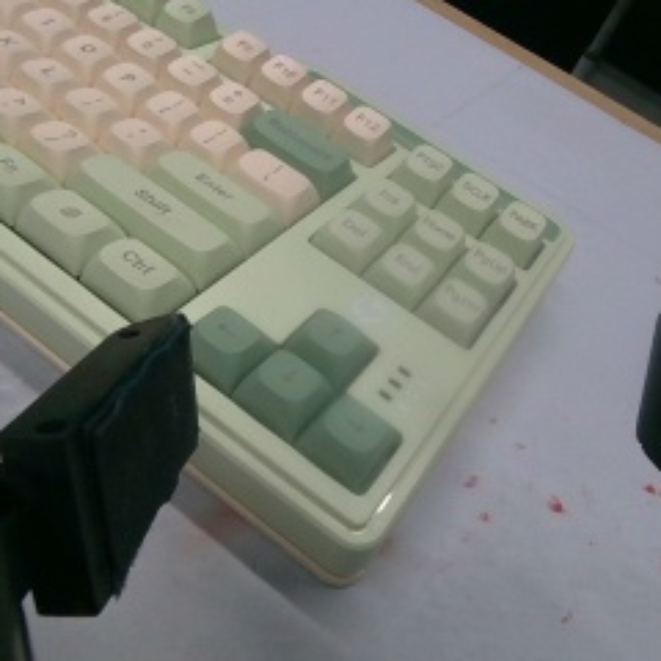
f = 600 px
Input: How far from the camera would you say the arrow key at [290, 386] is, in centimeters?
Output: Roughly 13.9 cm.
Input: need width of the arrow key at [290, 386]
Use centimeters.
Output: Roughly 1.7 cm.
